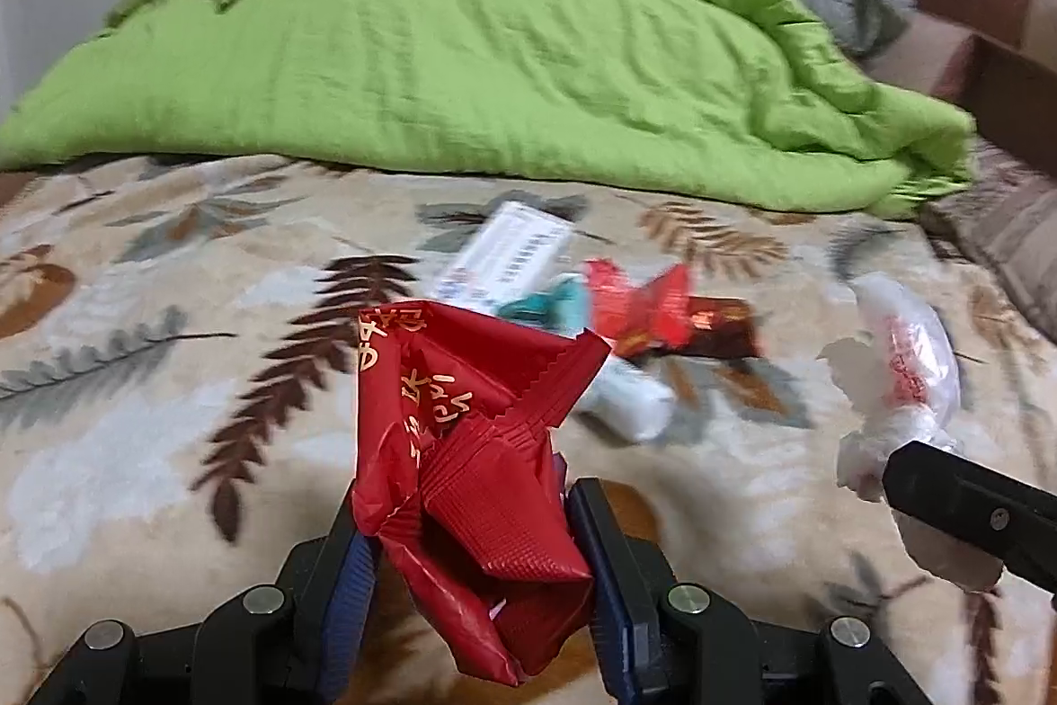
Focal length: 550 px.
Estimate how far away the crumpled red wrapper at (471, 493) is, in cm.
10.9
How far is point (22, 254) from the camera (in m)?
0.323
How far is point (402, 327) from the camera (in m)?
0.125
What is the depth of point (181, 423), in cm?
23.4
